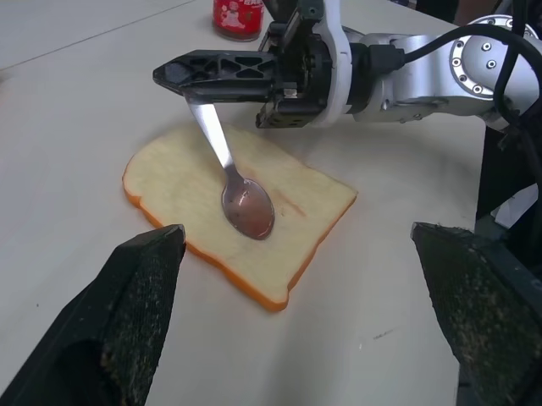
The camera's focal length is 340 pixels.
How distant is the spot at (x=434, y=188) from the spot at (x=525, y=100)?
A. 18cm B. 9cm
B

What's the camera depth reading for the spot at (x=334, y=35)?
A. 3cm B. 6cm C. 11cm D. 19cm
D

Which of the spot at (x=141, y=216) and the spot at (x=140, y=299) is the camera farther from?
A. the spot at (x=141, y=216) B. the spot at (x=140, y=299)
A

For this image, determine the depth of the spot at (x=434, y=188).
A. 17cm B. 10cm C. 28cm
C

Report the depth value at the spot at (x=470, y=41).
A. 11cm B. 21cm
B

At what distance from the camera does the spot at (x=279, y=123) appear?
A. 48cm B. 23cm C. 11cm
B

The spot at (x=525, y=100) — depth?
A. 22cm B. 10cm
A

